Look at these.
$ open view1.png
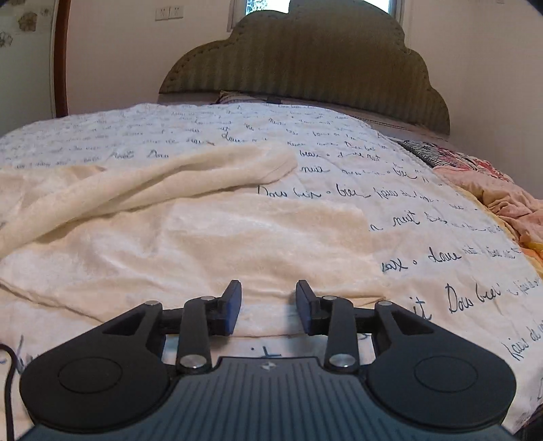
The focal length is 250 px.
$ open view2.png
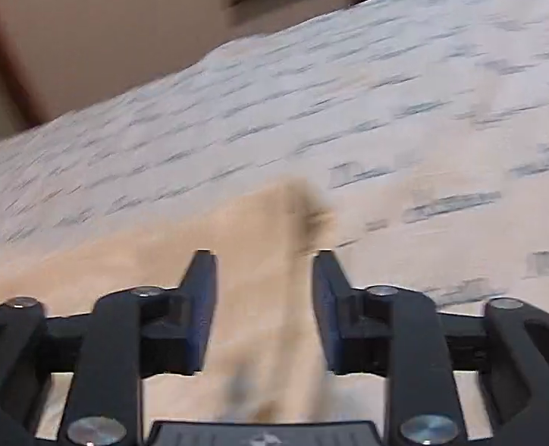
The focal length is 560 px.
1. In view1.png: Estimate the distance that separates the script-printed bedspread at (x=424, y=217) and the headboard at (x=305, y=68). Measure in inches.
Approx. 55.7 inches.
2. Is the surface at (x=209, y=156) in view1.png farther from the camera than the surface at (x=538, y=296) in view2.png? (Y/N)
Y.
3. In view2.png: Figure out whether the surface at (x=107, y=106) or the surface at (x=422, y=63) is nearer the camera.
The surface at (x=422, y=63).
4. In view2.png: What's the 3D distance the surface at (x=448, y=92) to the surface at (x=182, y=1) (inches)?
Approx. 51.4 inches.
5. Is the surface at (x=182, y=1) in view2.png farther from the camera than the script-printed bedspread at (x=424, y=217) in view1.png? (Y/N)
Y.
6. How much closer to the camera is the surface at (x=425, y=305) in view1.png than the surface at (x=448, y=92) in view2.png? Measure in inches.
8.6 inches.
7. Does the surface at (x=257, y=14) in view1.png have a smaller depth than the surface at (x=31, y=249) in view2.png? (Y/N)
N.
